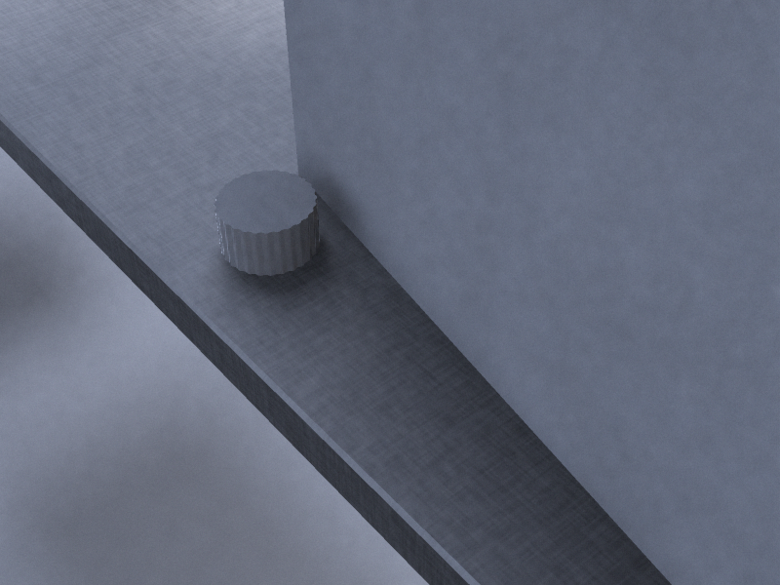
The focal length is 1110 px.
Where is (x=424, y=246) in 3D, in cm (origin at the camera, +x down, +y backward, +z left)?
(-1.9, -46.6, -1.5)

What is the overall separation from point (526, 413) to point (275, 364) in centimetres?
10.8

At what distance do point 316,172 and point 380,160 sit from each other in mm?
79

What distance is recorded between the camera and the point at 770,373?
0.987 feet

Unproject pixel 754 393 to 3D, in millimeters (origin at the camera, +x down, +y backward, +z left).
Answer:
(28, -310, -102)

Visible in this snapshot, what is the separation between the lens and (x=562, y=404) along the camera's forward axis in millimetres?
411

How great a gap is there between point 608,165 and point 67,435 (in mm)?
1100

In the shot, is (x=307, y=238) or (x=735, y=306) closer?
(x=735, y=306)

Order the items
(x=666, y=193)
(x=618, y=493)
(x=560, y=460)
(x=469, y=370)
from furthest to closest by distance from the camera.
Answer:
(x=469, y=370)
(x=560, y=460)
(x=618, y=493)
(x=666, y=193)

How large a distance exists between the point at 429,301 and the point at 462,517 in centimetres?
10.7

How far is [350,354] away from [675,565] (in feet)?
0.530

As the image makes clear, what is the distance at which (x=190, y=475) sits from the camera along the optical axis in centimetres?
126.8

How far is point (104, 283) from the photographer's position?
150.9cm

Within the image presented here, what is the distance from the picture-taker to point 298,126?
543mm

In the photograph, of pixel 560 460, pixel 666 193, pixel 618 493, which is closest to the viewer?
pixel 666 193

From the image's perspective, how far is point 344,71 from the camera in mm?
472

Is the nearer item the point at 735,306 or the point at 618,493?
the point at 735,306

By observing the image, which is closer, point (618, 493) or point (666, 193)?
point (666, 193)

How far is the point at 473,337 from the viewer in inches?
18.01

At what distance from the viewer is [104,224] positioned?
1.785 ft

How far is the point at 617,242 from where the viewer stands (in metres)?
0.341

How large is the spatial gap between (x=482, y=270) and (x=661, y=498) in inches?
4.34

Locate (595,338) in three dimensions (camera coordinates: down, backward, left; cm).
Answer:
(1.6, -37.4, -6.9)
